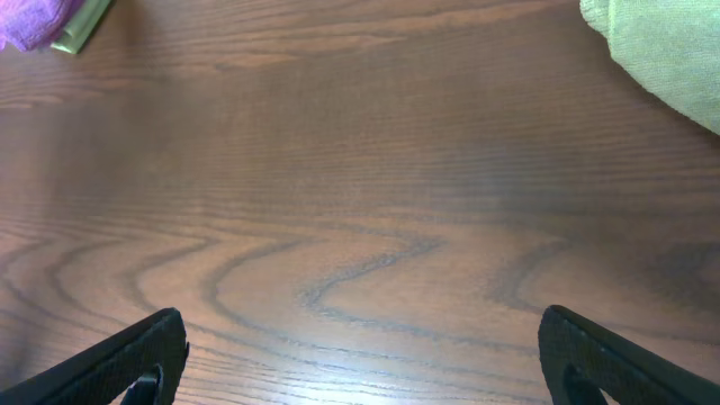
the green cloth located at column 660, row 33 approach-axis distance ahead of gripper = 18.1 cm
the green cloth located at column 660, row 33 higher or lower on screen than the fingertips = higher
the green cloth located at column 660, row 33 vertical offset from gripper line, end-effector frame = up by 7.3 cm
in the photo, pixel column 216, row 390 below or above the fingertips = below
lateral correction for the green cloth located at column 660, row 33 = right
